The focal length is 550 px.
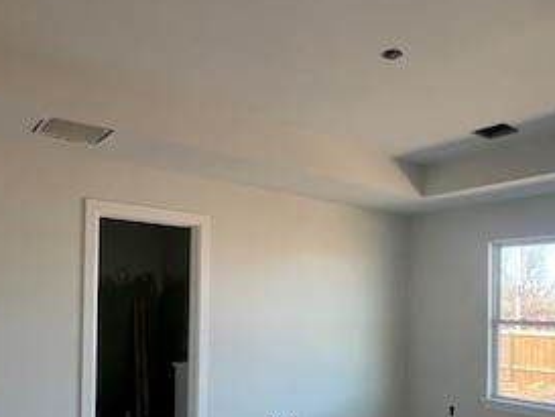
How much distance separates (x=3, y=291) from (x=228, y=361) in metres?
1.75

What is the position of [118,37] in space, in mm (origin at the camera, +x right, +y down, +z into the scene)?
(-770, -805, 2911)

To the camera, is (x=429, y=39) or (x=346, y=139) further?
(x=346, y=139)

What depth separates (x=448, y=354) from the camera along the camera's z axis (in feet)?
17.6

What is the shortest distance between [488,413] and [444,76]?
3312mm

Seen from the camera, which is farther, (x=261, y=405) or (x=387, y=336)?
(x=387, y=336)

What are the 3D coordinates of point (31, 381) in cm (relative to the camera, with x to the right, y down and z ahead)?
(-156, 112, 344)

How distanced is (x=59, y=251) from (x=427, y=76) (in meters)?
2.55

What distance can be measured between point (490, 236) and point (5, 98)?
163 inches

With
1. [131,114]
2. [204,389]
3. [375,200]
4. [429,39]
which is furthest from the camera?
[375,200]

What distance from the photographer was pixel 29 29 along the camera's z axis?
285cm

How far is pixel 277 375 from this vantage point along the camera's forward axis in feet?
15.3

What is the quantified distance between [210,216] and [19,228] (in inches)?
55.1

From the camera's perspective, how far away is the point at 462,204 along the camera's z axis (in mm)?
5348

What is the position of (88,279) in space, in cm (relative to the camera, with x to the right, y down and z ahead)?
(-127, 51, 376)

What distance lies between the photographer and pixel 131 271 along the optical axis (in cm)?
722

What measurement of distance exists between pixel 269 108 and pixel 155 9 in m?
1.29

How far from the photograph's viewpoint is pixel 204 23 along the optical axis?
108 inches

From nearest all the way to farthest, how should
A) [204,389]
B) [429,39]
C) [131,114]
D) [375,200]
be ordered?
[429,39] < [131,114] < [204,389] < [375,200]

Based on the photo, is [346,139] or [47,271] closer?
[47,271]

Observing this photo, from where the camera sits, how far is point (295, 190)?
4.82 meters

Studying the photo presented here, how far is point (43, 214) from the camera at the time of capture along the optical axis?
3.67 metres

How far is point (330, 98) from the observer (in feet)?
11.9
